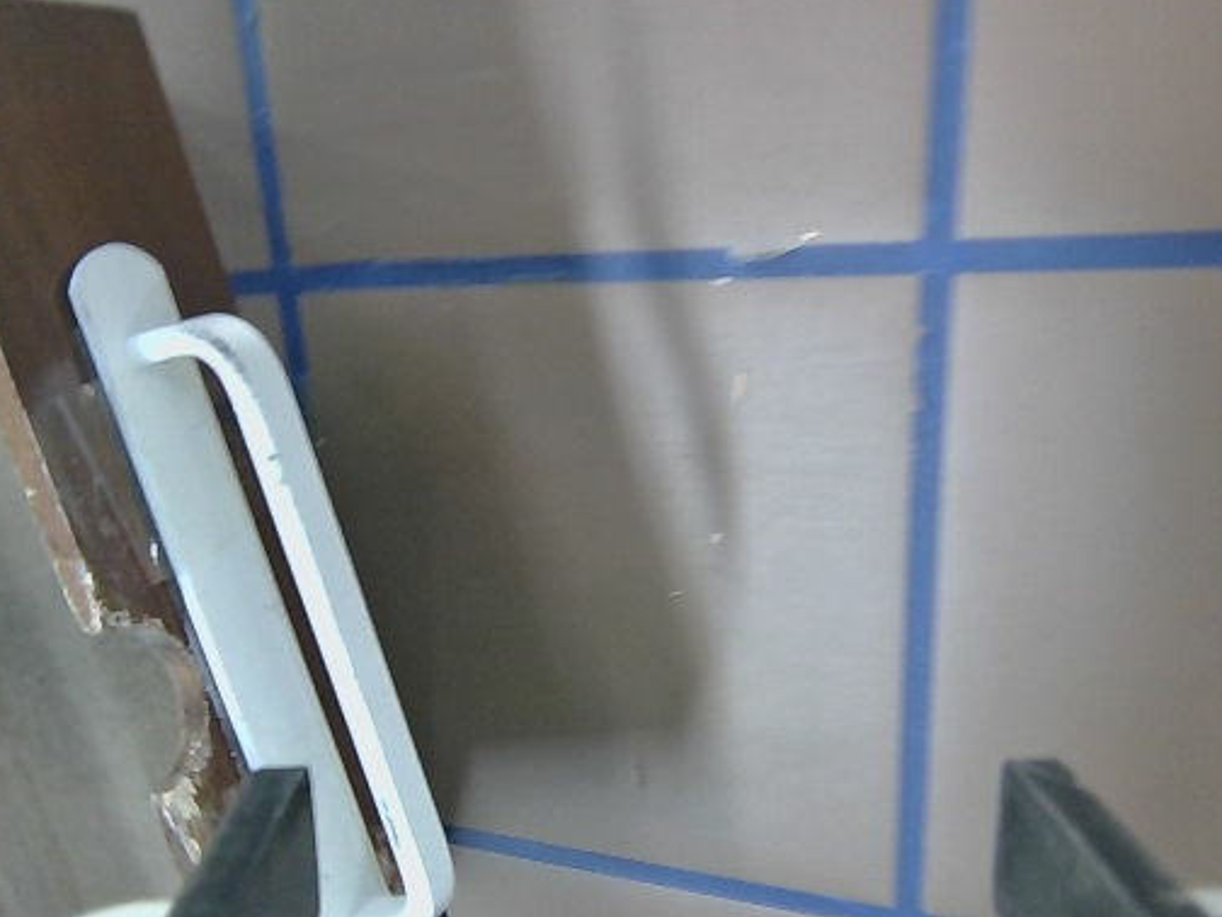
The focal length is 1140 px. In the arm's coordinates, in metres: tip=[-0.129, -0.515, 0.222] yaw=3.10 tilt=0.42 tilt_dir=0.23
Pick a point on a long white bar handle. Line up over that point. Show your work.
Long white bar handle: pixel (146, 348)
Going straight down, the gripper lands at: (907, 423)
Offset right in the picture: about -0.144 m
Offset up in the picture: about 0.044 m
Picture right, in the arm's axes = (cos(yaw), sin(yaw)) = (cos(3.10), sin(3.10)) = (-0.999, 0.042)
Picture up, in the arm's axes = (-sin(yaw), cos(yaw)) = (-0.042, -0.999)
Move = offset right * picture right + offset up * picture up = -0.144 * (-0.999, 0.042) + 0.044 * (-0.042, -0.999) = (0.142, -0.050) m
Target = tip + move = (-0.129, -0.515) + (0.142, -0.050) = (0.013, -0.565) m
Length of the move = sqrt(0.142^2 + (-0.050)^2) = 0.151 m
Lined up to begin with (within 0.02 m)? 0.151 >= 0.02, so no
